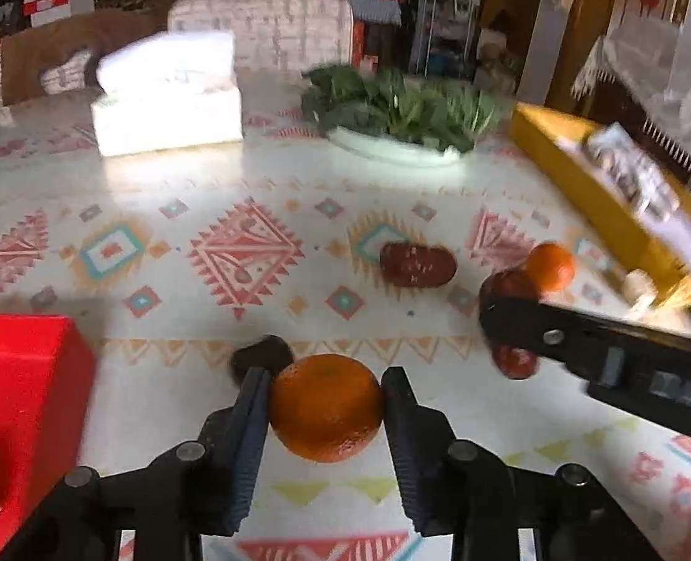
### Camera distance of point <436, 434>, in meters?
approximately 0.080 meters

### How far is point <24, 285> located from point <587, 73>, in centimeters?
approximately 202.3 centimeters

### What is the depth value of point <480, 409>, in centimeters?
approximately 17.1 centimeters

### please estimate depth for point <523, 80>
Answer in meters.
approximately 2.607 meters

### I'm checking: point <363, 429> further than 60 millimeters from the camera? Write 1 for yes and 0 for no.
1

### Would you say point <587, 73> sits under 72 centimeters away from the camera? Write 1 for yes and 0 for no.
0

